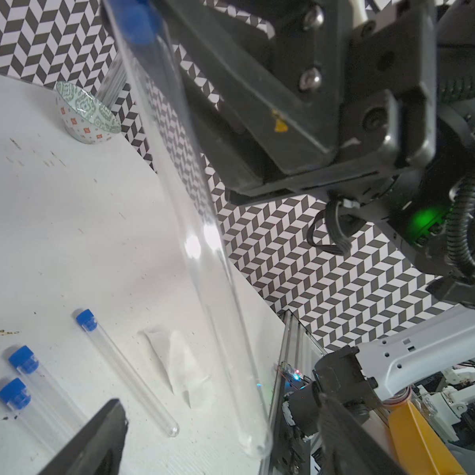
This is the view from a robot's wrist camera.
**Question:** Sliding the white tissue toward the blue cap at column 21, row 358? Push it right or left, as the camera sees it?
a: right b: left
**Answer:** b

**Question:** Would the white tissue lead if the blue cap at column 21, row 358 and the white tissue got reeled in toward the camera together?
a: no b: yes
**Answer:** a

**Question:** With equal real widths, which would appear narrower in the image: the white tissue or the blue cap at column 21, row 358?
a: the white tissue b: the blue cap
**Answer:** a

**Question:** From the camera's view, is the claim 'the blue cap at column 21, row 358 is not left of the white tissue' mistaken?
a: yes b: no
**Answer:** a

